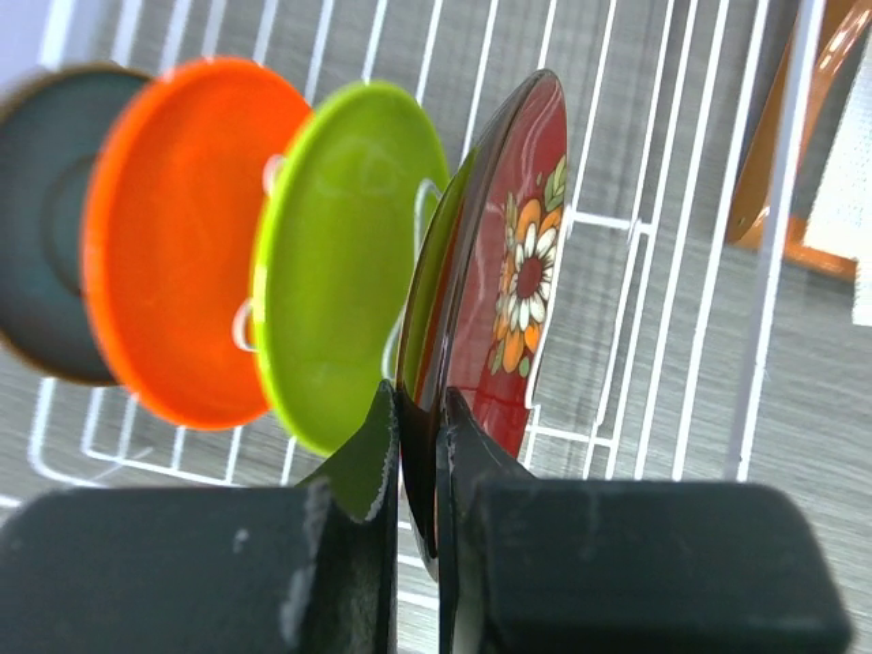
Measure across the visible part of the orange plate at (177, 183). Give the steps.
True size ≈ 12.6 cm
Edge pixels: (160, 416), (212, 61)
Size in the image = √((212 − 160)² + (416 − 61)²) = 359 px
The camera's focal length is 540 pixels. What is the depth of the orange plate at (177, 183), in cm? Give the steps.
Distance = focal length × true size / size in the image = 540 × 12.6 / 359 = 19.0 cm
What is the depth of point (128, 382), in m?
0.178
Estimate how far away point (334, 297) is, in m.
0.192
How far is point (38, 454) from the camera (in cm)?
30.7
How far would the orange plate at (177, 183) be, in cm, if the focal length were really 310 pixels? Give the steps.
Distance = focal length × true size / size in the image = 310 × 12.6 / 359 = 10.9 cm
